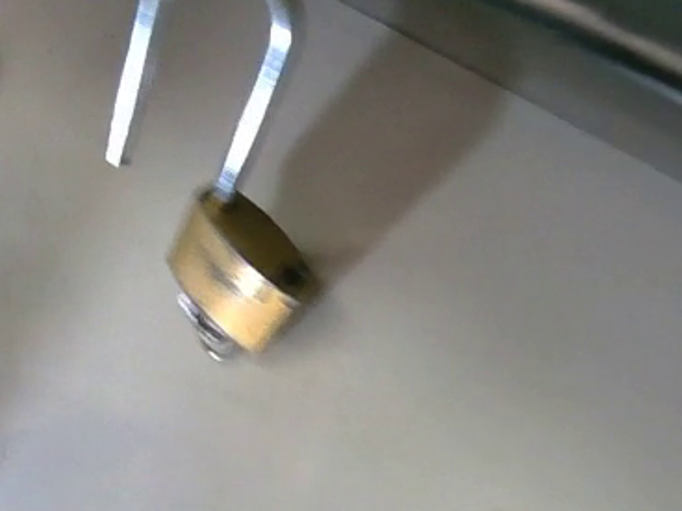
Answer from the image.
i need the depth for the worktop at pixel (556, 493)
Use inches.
5.1 inches
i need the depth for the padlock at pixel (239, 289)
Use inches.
5.9 inches
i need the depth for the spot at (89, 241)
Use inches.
8.2 inches
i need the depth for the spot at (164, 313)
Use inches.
7.5 inches
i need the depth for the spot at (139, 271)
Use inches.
7.7 inches
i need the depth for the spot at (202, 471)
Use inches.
7.0 inches
